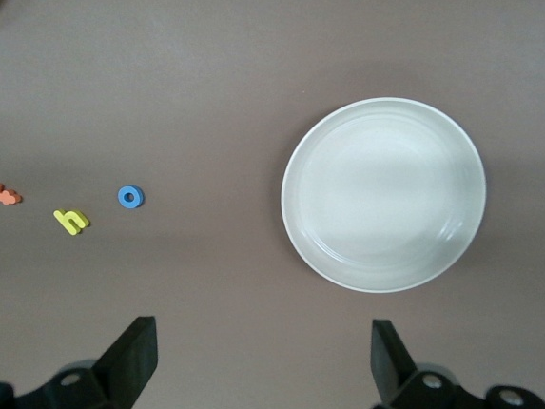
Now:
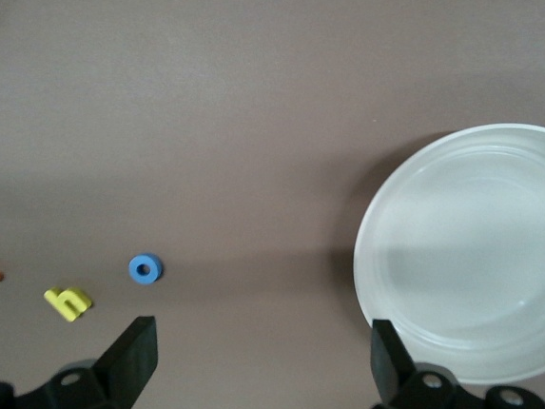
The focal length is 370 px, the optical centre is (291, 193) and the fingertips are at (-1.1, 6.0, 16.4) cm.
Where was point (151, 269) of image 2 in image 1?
[135, 197]
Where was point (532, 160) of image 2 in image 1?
[416, 127]
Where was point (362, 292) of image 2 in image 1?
[289, 222]
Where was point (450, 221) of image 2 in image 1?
[357, 170]
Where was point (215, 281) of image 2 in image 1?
[183, 209]
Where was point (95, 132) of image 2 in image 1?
[96, 90]
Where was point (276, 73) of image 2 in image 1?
[232, 52]
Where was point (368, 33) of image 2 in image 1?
[301, 26]
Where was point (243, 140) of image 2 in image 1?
[206, 101]
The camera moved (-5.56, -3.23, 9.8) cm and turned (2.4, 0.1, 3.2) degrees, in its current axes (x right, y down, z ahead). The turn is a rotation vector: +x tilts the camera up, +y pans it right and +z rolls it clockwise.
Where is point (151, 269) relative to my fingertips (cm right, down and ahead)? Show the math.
In image 1: (135, 197)
Lens distortion: small
With the camera's turn undone = (135, 197) rotated by (-2.4, -0.1, -3.2) degrees = (135, 221)
Shift in y = 221 − 269 = -48 px
Pixels from centre = 221 − 193 = 28 px
Depth = (focal length × move down − pixels from centre × move ahead) / shift = (370 × (-3.23) − 28 × 9.8) / (-48) = (-1195.1 − 274.4) / (-48) = -1469.5 / (-48) = 30.6 cm
Right of the camera = (x − centre x) × depth / focal length = (151 − 291) × 30.6 / 370 = -11.6 cm
Down from the camera = (y − centre y) × depth / focal length = (269 − 193) × 30.6 / 370 = 6.3 cm
From the fingertips = (right, down, depth) − fingertips = (-11.6, 6.3, 30.6) − (-1.1, 6.0, 16.4) = (-10.5, 0.3, 14.2) cm
Between the fingers? no
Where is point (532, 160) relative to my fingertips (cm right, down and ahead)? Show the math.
In image 1: (416, 127)
Lens distortion: small
With the camera's turn undone = (416, 127) rotated by (-2.4, -0.1, -3.2) degrees = (411, 136)
Shift in x = 411 − 532 = -121 px
Pixels from centre = 411 − 291 = 120 px
Depth = (focal length × move right − pixels from centre × move ahead) / shift = (370 × (-5.56) − 120 × 9.8) / (-121) = (-2057.2 − 1176) / (-121) = -3233.2 / (-121) = 26.7 cm
Right of the camera ≈ 17.6 cm
Down from the camera ≈ -2.5 cm
From the fingertips = (right, down, depth) − fingertips = (17.6, -2.5, 26.7) − (-1.1, 6.0, 16.4) = (18.7, -8.5, 10.3) cm
Between the fingers? no
